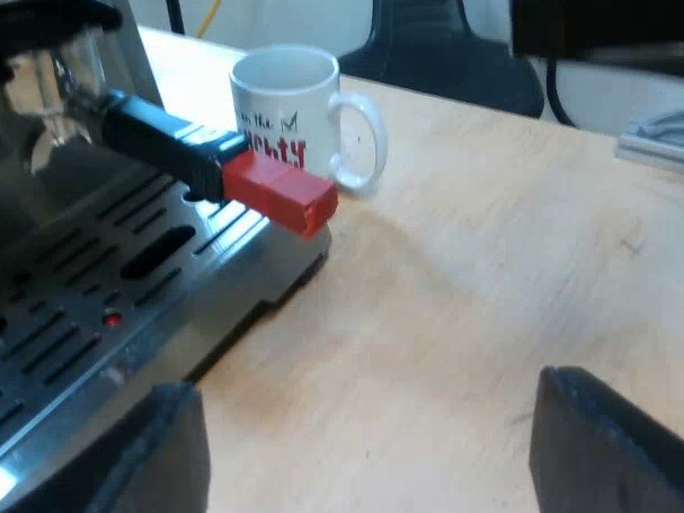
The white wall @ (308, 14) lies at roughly 156.7 cm from the camera.
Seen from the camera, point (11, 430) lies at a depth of 30.9 cm.
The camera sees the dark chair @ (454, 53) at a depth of 114.0 cm.
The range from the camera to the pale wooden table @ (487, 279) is 46.6 cm.
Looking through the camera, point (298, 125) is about 49.5 cm away.
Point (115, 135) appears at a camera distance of 32.4 cm.
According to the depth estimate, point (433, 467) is 35.2 cm from the camera.
